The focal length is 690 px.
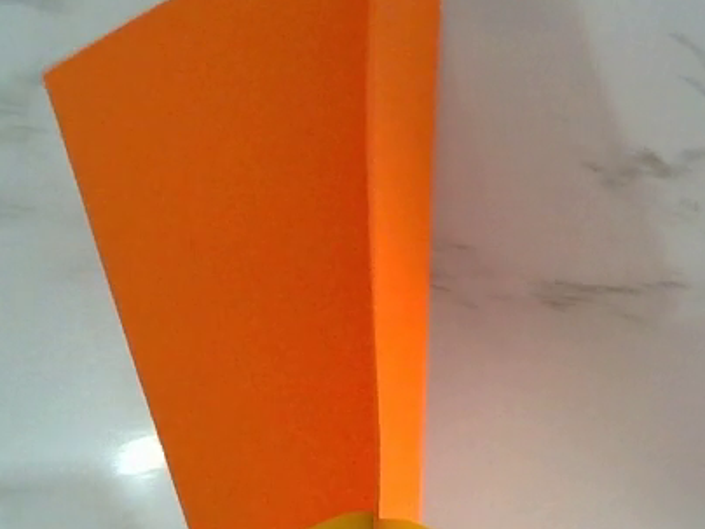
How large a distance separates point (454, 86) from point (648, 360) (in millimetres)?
73

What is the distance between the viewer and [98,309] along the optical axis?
0.546ft

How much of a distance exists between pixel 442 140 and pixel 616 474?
0.266 ft

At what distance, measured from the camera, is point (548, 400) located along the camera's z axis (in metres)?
0.145

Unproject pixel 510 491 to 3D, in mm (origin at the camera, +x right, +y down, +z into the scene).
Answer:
(34, 49, 145)

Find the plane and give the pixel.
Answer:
[269,269]

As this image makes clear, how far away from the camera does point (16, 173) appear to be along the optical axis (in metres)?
0.173

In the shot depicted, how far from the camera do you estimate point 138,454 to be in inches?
6.37

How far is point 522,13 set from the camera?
152mm

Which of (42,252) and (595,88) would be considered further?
(42,252)

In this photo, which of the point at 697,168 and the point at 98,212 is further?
the point at 98,212

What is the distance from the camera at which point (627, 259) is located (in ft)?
0.473

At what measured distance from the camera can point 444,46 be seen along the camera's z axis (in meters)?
0.155

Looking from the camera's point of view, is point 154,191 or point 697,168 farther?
point 154,191

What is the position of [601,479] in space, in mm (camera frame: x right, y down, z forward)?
(53, 46, 142)

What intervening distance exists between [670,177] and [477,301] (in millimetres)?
48

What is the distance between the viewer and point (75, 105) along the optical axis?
0.170 metres

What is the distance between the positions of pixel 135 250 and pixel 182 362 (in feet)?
0.095
